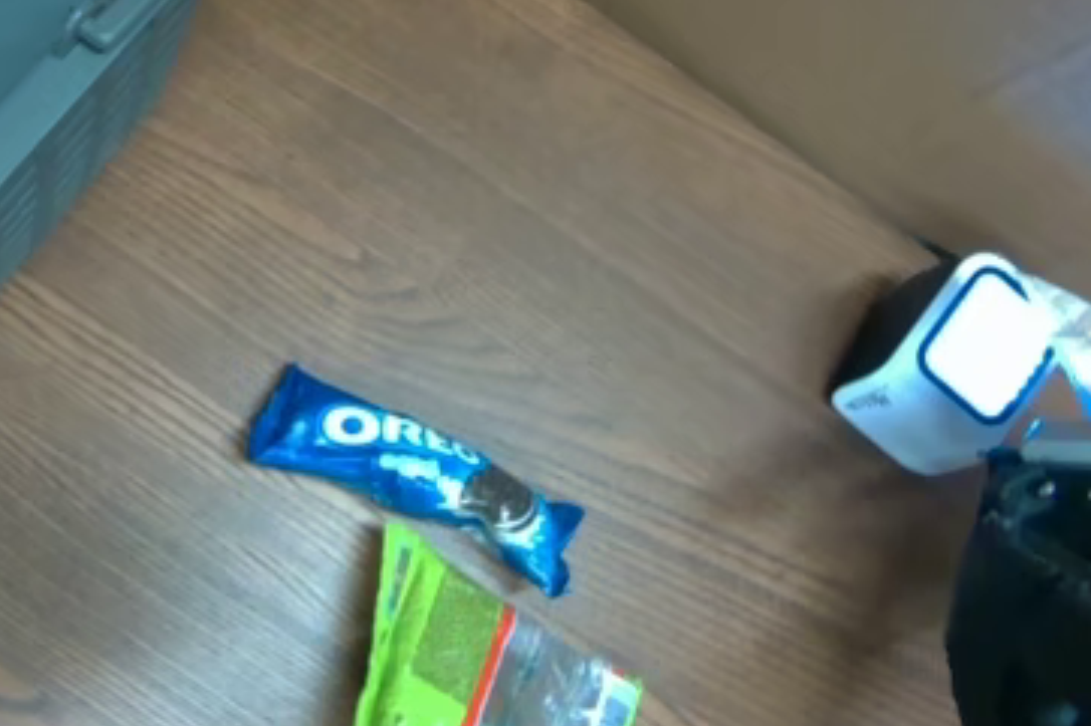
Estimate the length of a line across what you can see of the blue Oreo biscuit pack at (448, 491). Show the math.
Real span: about 17.9 cm
Endpoints: (264, 408), (566, 545)
Span in the image = sqrt((566 - 264)^2 + (545 - 408)^2) = 332 px
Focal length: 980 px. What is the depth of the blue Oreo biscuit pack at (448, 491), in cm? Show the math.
Depth = focal length * real span / span in the image = 980 * 17.9 / 332 = 52.8 cm
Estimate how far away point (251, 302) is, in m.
0.559
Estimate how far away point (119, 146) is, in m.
0.547
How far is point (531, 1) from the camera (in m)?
0.683
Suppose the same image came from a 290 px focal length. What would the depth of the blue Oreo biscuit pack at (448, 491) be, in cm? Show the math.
Depth = focal length * real span / span in the image = 290 * 17.9 / 332 = 15.6 cm
